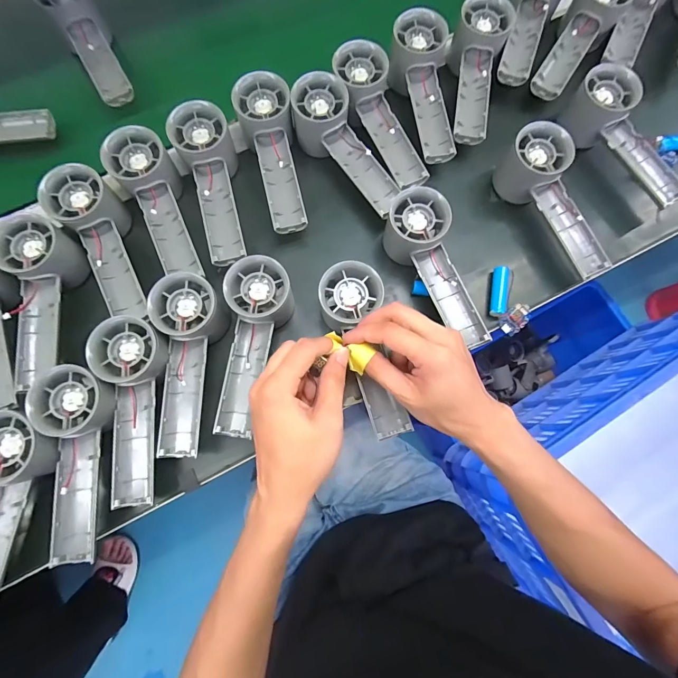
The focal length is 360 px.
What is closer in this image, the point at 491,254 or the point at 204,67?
the point at 491,254

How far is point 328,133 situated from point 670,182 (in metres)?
0.35

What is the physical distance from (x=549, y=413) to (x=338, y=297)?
48.5 centimetres

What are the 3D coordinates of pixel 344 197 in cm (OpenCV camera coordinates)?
(0.6, -15.6, 39.5)

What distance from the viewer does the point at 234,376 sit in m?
0.33

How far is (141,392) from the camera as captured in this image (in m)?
0.32

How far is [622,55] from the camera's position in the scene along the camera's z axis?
398 mm

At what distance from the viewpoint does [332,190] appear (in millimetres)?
397

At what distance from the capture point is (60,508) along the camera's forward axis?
0.30 metres

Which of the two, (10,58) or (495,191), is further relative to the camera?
(10,58)

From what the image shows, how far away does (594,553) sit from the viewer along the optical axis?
0.29 metres

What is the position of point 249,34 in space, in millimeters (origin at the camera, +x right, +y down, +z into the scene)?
(-224, -763, 899)

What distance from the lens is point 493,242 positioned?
385 mm

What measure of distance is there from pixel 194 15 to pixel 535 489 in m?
1.12

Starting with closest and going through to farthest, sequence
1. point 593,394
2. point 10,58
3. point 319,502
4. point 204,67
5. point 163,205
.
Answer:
point 163,205
point 319,502
point 593,394
point 204,67
point 10,58

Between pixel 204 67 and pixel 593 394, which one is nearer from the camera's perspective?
pixel 593 394

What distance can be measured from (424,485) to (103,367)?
1.342 feet

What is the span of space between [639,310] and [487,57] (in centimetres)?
111.4

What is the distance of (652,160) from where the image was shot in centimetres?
37.2

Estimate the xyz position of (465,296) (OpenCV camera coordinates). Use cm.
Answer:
(12.1, -4.1, 34.3)

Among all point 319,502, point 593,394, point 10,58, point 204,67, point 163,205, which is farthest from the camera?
point 10,58

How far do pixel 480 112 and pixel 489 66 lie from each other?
0.06 m

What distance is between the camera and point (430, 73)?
1.280 feet
